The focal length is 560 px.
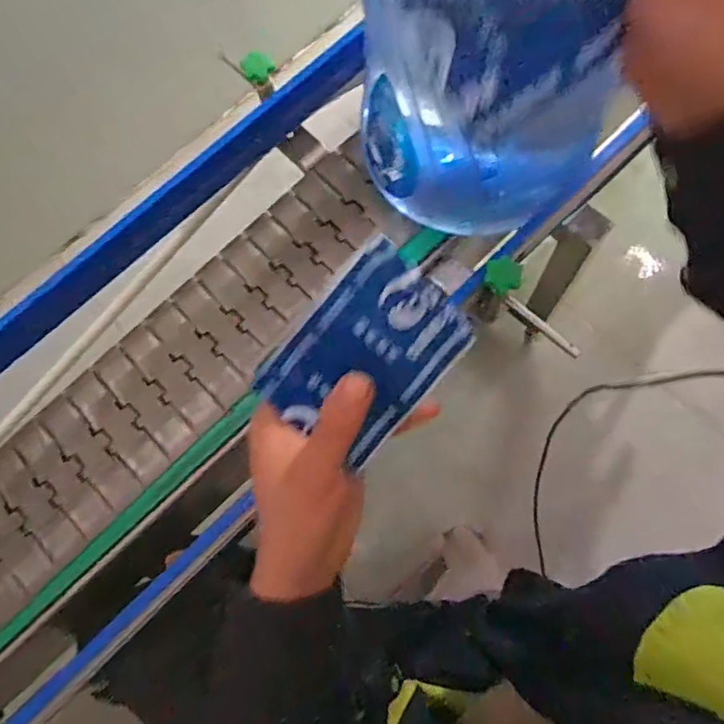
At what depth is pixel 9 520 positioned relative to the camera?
0.609 meters

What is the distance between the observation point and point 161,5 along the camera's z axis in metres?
0.785

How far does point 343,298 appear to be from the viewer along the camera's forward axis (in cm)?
29.6

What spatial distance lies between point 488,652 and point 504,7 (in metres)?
0.602

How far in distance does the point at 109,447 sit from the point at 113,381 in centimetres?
7.5

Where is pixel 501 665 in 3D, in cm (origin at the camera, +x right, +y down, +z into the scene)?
(14.7, 32.1, 59.6)

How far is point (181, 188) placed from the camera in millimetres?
665

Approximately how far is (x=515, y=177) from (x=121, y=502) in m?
0.545

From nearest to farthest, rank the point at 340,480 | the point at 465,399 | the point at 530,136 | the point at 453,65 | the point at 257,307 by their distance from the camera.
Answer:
the point at 453,65 → the point at 340,480 → the point at 530,136 → the point at 257,307 → the point at 465,399

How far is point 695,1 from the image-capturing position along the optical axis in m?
0.200

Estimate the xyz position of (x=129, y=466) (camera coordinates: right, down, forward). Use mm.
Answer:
(-248, 111, 601)

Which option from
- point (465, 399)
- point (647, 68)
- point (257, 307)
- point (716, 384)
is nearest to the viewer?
point (647, 68)

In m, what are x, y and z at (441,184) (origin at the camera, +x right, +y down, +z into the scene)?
(0.087, -0.193, 0.615)

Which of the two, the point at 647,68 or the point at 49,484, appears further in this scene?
the point at 49,484

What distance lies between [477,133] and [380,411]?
15.4cm

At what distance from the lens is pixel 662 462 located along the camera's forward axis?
4.011ft

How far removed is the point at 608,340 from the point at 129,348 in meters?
0.995

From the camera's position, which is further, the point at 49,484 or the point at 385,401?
the point at 49,484

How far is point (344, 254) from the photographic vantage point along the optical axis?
25.91 inches

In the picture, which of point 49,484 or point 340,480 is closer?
point 340,480

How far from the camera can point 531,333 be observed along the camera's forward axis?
126.9 cm

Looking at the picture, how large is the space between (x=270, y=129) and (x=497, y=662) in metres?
0.670

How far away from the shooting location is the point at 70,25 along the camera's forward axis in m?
0.719
